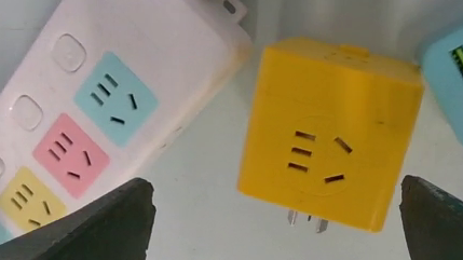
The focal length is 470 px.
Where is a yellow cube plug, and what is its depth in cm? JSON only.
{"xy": [339, 95], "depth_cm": 16.3}
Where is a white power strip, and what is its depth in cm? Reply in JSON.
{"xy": [138, 50], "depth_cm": 20.8}
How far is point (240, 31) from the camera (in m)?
0.213
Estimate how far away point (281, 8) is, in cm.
21.8
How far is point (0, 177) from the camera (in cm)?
24.6
